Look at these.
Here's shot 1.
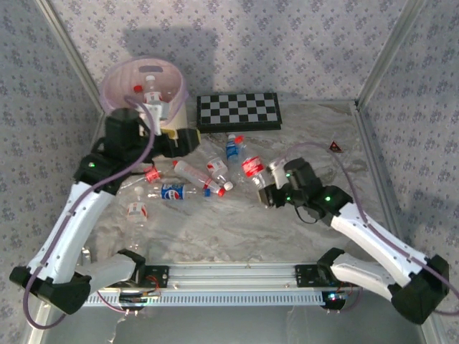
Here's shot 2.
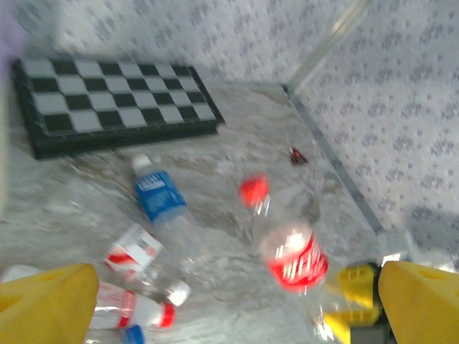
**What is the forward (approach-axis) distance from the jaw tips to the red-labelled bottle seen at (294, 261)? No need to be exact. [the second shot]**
6 inches more.

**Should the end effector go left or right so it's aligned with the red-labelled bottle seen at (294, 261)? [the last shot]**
Going by the photo, right.

